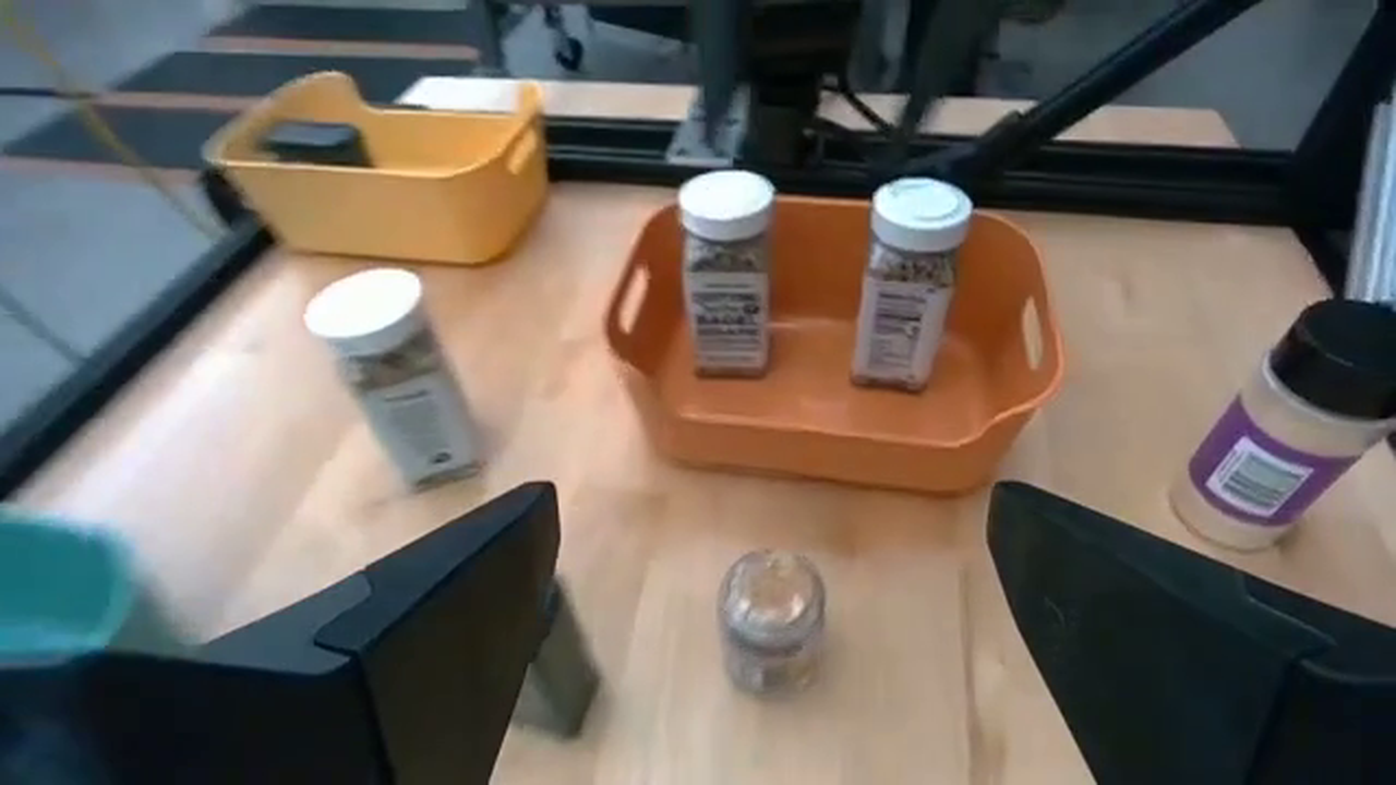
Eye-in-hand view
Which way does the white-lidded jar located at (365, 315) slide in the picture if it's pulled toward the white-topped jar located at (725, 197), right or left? Right
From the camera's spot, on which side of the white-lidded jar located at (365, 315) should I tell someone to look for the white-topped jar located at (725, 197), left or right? Right
